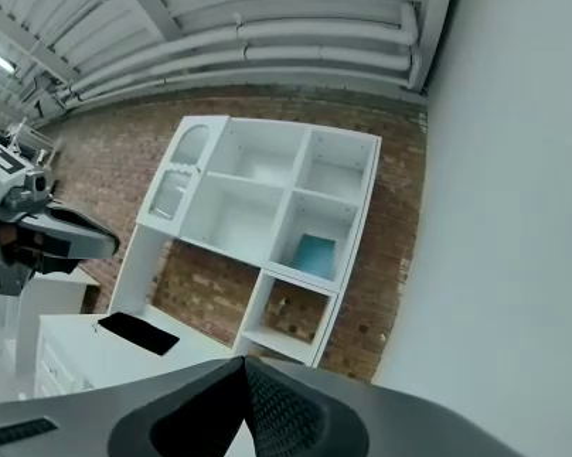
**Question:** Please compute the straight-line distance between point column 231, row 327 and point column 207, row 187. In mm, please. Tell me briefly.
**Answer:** It's about 734 millimetres.

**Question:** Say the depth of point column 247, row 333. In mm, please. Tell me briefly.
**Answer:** Close to 726 millimetres.

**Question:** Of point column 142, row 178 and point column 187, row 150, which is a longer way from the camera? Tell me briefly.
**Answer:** It would be point column 142, row 178.

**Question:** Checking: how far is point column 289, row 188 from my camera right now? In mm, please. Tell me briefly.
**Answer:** It's 860 millimetres away.

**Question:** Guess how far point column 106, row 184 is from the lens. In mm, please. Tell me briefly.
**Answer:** Maybe 1482 millimetres.

